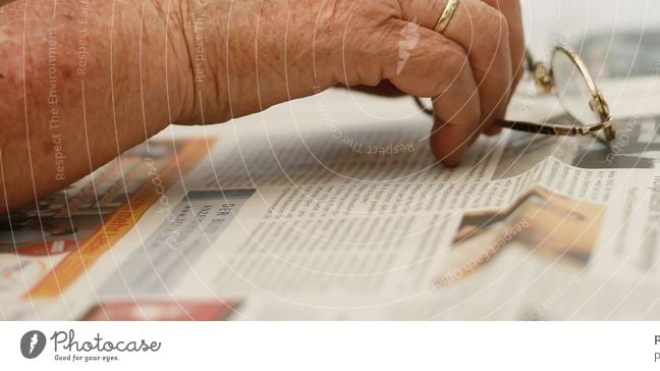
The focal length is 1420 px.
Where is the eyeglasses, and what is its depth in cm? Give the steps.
Position in the image: (568, 96)
Opposite edges: (414, 98), (607, 106)
Span in the image = sqrt((607 - 414)**2 + (106 - 98)**2) = 193 px
Actual span ~ 11.4 cm
Depth = focal length * actual span / span in the image = 1420 * 11.4 / 193 = 83.9 cm
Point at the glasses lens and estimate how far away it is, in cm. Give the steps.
Position in the image: (572, 88)
Opposite edges: (555, 48), (589, 124)
Span in the image = sqrt((589 - 555)**2 + (124 - 48)**2) = 83 px
Actual span ~ 5.0 cm
Depth = focal length * actual span / span in the image = 1420 * 5.0 / 83 = 85.5 cm
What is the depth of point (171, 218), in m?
0.737
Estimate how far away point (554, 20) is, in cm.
102.2
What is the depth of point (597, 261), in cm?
65.4
